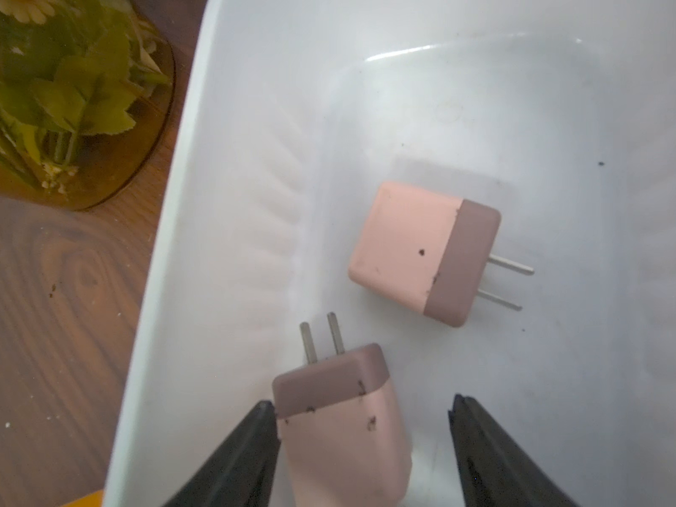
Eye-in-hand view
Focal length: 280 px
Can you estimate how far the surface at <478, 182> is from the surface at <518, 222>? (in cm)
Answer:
2.4 centimeters
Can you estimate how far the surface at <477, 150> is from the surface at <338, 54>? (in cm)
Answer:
8.4 centimeters
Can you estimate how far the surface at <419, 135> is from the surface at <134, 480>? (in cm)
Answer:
16.0 centimeters
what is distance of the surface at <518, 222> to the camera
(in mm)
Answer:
119 millimeters
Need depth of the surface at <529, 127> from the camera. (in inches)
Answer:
4.9 inches
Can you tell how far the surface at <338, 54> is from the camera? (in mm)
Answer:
146 millimeters
